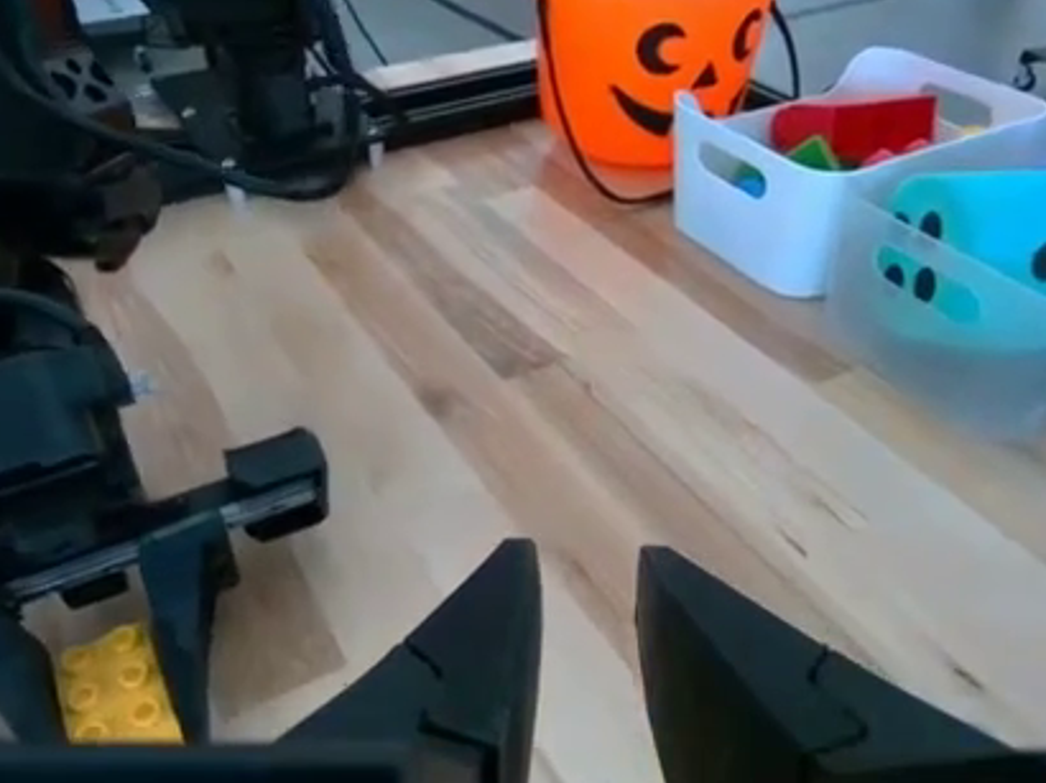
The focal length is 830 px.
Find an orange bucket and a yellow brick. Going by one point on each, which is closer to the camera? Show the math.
Orange bucket: pixel (649, 34), depth ≈ 52.6 cm
Yellow brick: pixel (110, 684), depth ≈ 27.2 cm
Comparison: 27.2 < 52.6
Answer: yellow brick
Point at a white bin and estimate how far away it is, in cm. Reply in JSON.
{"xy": [769, 230], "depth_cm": 46.3}
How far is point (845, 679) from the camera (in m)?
0.069
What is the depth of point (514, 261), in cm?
51.4
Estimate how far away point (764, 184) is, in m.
0.467
